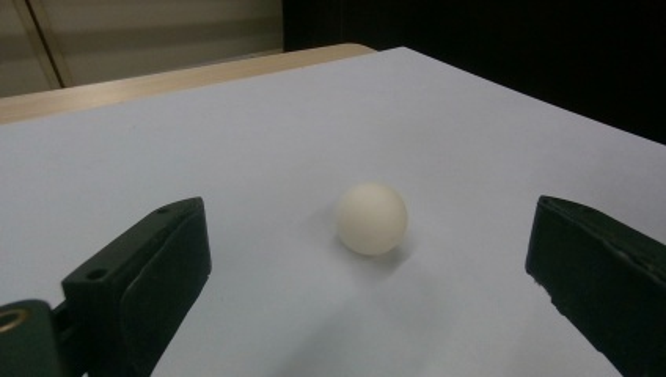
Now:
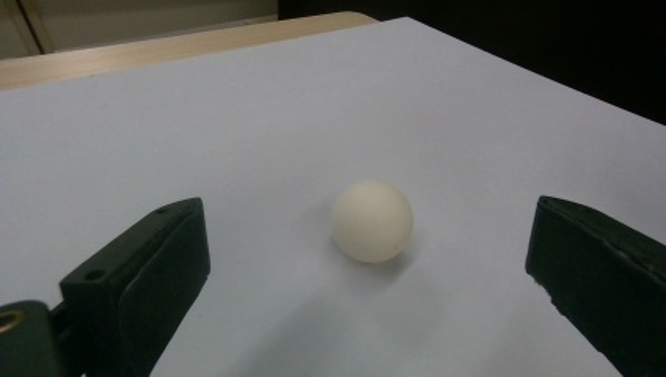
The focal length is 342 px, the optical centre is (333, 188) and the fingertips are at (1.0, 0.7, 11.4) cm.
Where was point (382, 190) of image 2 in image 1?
[381, 192]
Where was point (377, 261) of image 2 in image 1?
[378, 253]
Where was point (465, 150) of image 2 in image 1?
[458, 161]
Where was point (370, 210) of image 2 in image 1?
[369, 206]
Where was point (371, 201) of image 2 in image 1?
[371, 201]
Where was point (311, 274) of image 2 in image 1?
[314, 270]
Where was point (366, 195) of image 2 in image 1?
[366, 195]
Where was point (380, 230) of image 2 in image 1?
[379, 225]
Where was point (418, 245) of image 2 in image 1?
[415, 242]
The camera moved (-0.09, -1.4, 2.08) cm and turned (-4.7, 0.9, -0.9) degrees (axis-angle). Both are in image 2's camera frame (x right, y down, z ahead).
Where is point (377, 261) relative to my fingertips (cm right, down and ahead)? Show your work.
Same point in image 1: (378, 253)
Lens distortion: small
Without the rotation = (378, 253) rotated by (4.7, -0.9, 0.9) degrees = (371, 225)
Shift in y = 225 − 261 = -36 px
Pixels from centre = 225 − 188 = 37 px
Depth = (focal length × move down − pixels from centre × move ahead) ÷ shift = (342 × (-1.4) − 37 × 2.08) ÷ (-36) = (-478.8 − 76.96) ÷ (-36) = -555.76 ÷ (-36) = 15.4 cm
Right of the camera = (x − centre x) × depth ÷ focal length = (377 − 333) × 15.4 ÷ 342 = 2.0 cm
Down from the camera = (y − centre y) × depth ÷ focal length = (261 − 188) × 15.4 ÷ 342 = 3.3 cm
Offset = (right, down, depth) − fingertips = (2.0, 3.3, 15.4) − (1.0, 0.7, 11.4) = (1.0, 2.6, 4.0) cm
Is that point where the fingertips would close? no
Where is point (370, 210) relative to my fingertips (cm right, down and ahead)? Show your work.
Same point in image 1: (369, 206)
Lens distortion: small
Without the rotation = (369, 206) rotated by (4.7, -0.9, 0.9) degrees = (363, 178)
Shift in y = 178 − 210 = -32 px
Pixels from centre = 178 − 188 = -10 px
Depth = (focal length × move down − pixels from centre × move ahead) ÷ shift = (342 × (-1.4) − (-10) × 2.08) ÷ (-32) = (-478.8 − (-20.8)) ÷ (-32) = -458 ÷ (-32) = 14.3 cm
Right of the camera = (x − centre x) × depth ÷ focal length = (370 − 333) × 14.3 ÷ 342 = 1.5 cm
Down from the camera = (y − centre y) × depth ÷ focal length = (210 − 188) × 14.3 ÷ 342 = 0.9 cm
Offset = (right, down, depth) − fingertips = (1.5, 0.9, 14.3) − (1.0, 0.7, 11.4) = (0.5, 0.2, 2.9) cm
Is that point where the fingertips would close? no
